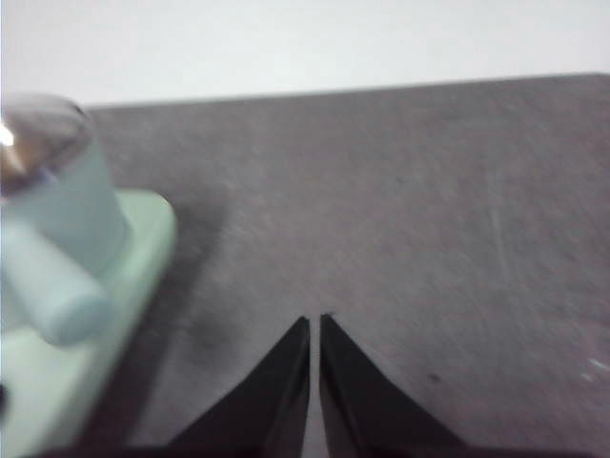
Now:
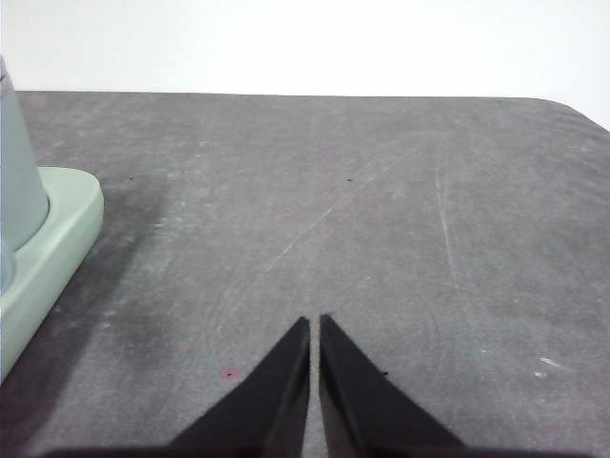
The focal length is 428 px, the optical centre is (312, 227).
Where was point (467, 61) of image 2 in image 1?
[520, 41]
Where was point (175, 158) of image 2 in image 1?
[232, 167]
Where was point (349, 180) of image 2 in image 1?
[398, 180]
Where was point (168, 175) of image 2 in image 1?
[227, 185]
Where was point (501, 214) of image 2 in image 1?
[556, 209]
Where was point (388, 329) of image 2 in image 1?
[437, 334]
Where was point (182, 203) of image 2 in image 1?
[241, 213]
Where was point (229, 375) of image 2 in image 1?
hidden
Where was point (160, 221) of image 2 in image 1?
[223, 232]
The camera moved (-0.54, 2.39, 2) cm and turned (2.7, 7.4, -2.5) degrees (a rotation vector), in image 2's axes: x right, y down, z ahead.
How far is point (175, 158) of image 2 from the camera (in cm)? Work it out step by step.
In image 1: (232, 167)
Lens distortion: small
Corrected for the turn = (232, 167) rotated by (-2.7, -7.4, 2.5) degrees = (176, 181)
Parallax in y = 181 - 158 = 23 px
Pixels from centre = 181 - 227 = -46 px
Depth = (focal length × move down - pixels from centre × move ahead) / parallax = (428 × 2.39 - (-46) × 2) / 23 = (1022.92 - (-92)) / 23 = 1114.92 / 23 = 48.5 cm
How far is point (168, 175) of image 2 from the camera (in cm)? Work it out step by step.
In image 1: (227, 185)
Lens distortion: small
Corrected for the turn = (227, 185) rotated by (-2.7, -7.4, 2.5) degrees = (170, 199)
Parallax in y = 199 - 175 = 24 px
Pixels from centre = 199 - 227 = -28 px
Depth = (focal length × move down - pixels from centre × move ahead) / parallax = (428 × 2.39 - (-28) × 2) / 24 = (1022.92 - (-56)) / 24 = 1078.92 / 24 = 45.0 cm
